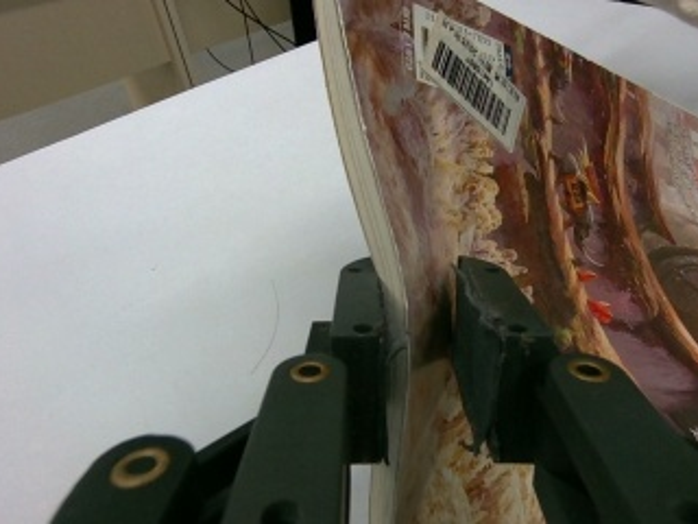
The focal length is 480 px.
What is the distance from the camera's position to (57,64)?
1219 millimetres

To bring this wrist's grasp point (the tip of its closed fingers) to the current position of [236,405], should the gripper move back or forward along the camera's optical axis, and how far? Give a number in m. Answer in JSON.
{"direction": "forward", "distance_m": 0.068}

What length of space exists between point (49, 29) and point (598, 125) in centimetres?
138.5

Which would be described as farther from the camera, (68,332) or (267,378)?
(68,332)

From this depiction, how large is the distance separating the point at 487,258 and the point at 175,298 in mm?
163

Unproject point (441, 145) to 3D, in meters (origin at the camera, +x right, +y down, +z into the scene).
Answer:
(0.022, -0.027, 0.110)

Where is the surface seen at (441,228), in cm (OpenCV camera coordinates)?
(2.0, -0.7, 10.1)

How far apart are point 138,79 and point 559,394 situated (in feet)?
5.288

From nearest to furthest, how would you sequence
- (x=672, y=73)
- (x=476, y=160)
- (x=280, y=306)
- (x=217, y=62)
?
(x=476, y=160) → (x=280, y=306) → (x=672, y=73) → (x=217, y=62)

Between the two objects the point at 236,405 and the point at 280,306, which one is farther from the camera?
the point at 280,306

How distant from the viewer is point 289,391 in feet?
0.209

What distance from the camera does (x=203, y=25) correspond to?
4.460 ft

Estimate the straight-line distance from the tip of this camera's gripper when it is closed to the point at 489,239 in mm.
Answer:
22

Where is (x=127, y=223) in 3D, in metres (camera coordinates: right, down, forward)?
(-0.125, -0.022, 0.277)

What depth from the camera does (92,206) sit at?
0.294 m

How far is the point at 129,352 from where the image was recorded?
8.11 inches

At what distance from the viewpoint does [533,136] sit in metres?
0.142

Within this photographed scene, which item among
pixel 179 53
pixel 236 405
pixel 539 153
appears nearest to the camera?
pixel 539 153

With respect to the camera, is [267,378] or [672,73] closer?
[267,378]

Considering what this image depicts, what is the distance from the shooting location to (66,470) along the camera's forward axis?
0.169m

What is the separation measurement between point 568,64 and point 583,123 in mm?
21

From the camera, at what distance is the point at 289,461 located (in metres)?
0.052

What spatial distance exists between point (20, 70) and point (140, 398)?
1331 millimetres

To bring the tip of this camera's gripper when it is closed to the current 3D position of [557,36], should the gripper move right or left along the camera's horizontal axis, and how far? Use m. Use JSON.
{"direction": "right", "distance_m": 0.188}

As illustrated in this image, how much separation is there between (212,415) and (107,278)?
0.107m

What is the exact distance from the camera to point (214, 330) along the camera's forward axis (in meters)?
0.209

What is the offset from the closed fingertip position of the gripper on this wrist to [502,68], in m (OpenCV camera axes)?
(0.027, -0.063, 0.020)
